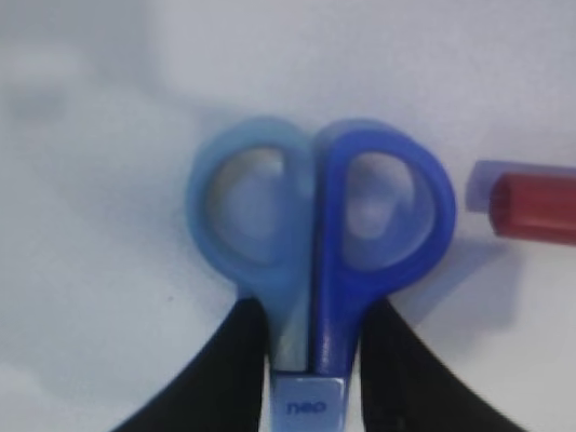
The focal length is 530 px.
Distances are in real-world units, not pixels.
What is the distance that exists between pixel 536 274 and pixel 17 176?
10.8 cm

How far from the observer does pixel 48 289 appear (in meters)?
0.117

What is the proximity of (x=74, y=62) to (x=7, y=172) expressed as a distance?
2.7 centimetres

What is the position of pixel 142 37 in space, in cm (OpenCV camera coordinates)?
(-2.6, -3.2, 9.5)

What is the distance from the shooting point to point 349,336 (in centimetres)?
10.9

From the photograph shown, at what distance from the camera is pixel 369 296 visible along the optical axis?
0.353ft

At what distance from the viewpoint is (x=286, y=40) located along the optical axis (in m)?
0.095

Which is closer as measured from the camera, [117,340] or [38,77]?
[38,77]

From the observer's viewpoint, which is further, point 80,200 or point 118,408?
point 118,408

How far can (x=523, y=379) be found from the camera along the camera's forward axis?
12.4 cm

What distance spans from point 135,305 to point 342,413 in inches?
1.98

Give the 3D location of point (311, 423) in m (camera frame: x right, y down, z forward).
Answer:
(0.005, 0.044, 0.116)

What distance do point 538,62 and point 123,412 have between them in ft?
0.388

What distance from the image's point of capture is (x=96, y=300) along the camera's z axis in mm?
118

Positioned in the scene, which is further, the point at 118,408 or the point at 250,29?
the point at 118,408

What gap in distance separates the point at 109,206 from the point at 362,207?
5.1cm

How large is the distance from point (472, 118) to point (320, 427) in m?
0.072

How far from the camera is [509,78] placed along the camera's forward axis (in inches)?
3.80

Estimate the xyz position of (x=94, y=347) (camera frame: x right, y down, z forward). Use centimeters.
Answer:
(-4.4, 3.0, 12.3)

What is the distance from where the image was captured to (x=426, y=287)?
0.376 ft

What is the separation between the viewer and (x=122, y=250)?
0.371 ft
